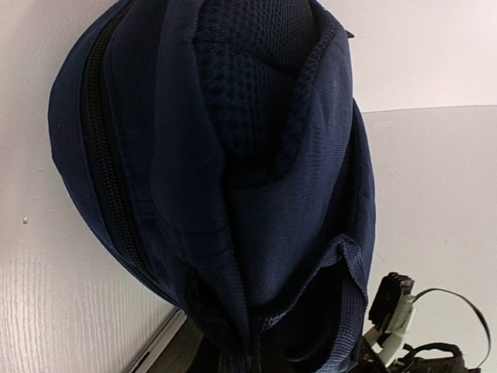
If the gripper needs to reach the black zipper near <104, 159>, does it go right or left from the camera's viewpoint?
a: right b: left
Answer: b
If only the right half of the picture were kept, would the black zipper near <104, 159> be cropped out?
a: yes b: no
Answer: a
